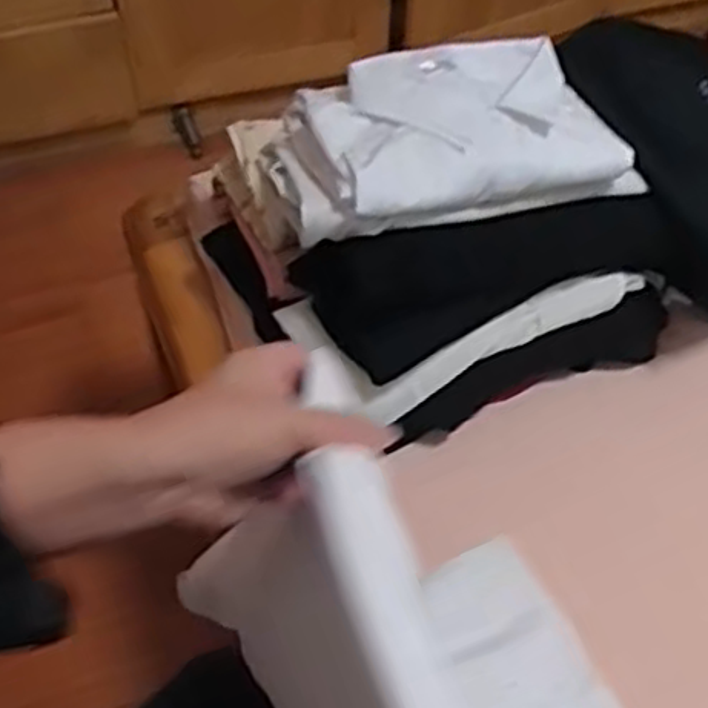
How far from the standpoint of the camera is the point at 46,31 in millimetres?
1569

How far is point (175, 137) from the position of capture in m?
1.793

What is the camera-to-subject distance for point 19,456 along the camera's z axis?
43.1 centimetres

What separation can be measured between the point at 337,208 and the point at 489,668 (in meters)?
0.359

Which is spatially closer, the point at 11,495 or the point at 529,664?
the point at 11,495

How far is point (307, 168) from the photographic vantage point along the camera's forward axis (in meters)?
0.771

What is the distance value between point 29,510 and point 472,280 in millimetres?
446

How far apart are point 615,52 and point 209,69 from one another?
98.9cm

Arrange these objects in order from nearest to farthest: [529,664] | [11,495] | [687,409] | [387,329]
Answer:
[11,495]
[529,664]
[387,329]
[687,409]

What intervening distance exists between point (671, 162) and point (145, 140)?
1166mm

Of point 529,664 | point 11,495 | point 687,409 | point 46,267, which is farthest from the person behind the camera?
point 46,267

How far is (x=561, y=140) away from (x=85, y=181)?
1.103m

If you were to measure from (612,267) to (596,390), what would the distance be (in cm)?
11.9

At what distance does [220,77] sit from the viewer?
5.764 feet

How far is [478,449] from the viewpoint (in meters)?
0.812

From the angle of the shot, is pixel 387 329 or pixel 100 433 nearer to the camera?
pixel 100 433

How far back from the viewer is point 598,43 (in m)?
0.940

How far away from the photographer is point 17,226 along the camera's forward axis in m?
1.628

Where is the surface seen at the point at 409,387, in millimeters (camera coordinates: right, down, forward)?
(46, 29, 781)

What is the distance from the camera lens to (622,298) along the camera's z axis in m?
0.836

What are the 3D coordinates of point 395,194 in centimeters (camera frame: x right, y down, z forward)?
(3.1, -11.7, 71.5)

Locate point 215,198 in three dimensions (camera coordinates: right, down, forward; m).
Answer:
(-0.133, -0.148, 0.930)

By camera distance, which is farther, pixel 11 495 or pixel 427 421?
pixel 427 421
